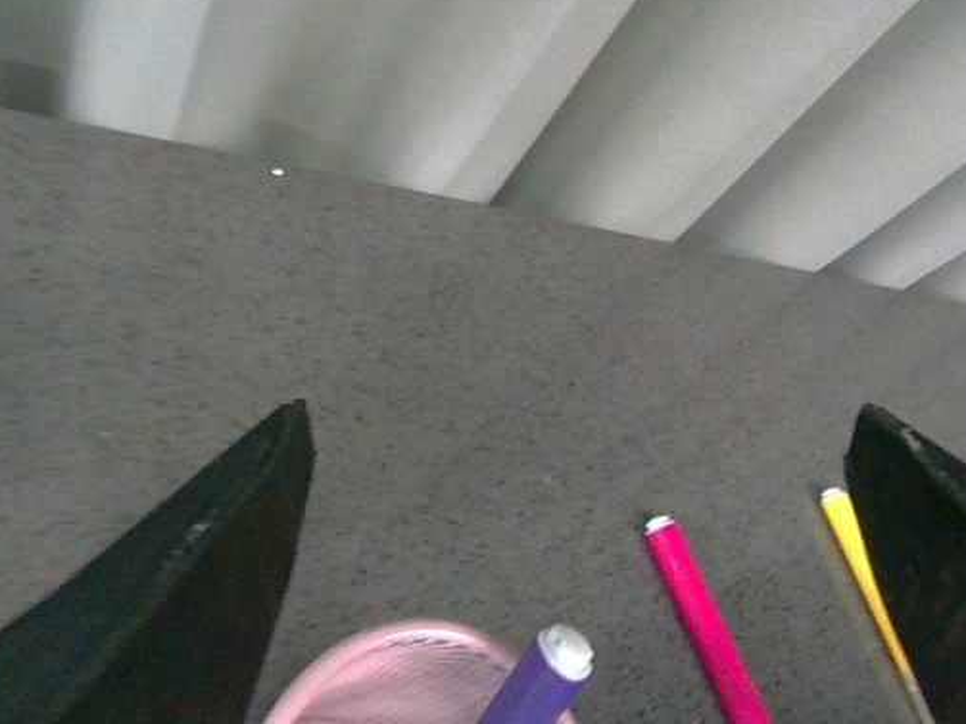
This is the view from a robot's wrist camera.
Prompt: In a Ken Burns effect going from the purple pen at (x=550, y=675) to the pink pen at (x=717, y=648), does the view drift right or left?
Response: Right.

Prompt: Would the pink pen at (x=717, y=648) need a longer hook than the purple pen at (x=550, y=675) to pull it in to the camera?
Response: Yes.

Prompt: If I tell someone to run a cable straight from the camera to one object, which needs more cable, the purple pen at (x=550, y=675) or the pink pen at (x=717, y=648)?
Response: The pink pen.

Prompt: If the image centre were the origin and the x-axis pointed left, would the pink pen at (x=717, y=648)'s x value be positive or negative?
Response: Negative.

